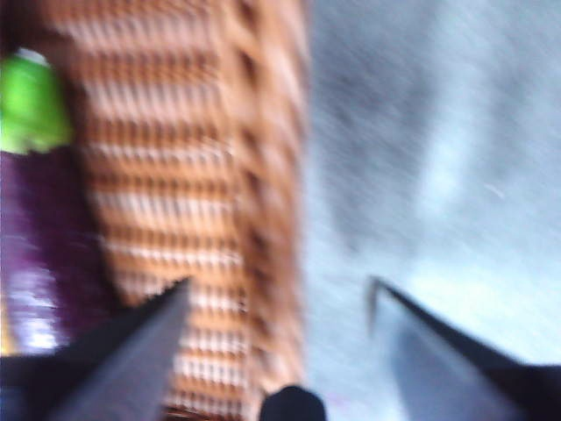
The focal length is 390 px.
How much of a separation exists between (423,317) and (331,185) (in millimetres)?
64

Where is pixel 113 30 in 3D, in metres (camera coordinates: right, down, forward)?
(-0.059, -0.061, 0.135)

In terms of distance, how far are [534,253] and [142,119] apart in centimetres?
14.4

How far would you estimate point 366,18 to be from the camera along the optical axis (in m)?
0.120

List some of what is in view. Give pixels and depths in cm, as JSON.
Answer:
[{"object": "purple vegetable", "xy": [45, 228], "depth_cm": 13.8}, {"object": "basket wall", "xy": [262, 174], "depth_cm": 13.9}]

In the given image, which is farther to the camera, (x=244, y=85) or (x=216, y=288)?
(x=216, y=288)

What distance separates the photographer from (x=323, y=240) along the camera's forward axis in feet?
0.509

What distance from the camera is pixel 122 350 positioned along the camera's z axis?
0.067m

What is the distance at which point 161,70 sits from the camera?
136 millimetres

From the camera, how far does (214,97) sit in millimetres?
134

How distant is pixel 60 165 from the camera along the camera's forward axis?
143 millimetres

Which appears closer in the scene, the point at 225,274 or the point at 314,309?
the point at 314,309

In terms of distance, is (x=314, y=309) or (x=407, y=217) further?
(x=407, y=217)

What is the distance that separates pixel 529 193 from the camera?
0.413ft

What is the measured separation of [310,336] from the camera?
95mm

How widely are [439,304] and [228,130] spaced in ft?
0.337

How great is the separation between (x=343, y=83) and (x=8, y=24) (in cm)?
11.8

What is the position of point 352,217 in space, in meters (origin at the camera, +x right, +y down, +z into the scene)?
(0.024, 0.003, 0.148)
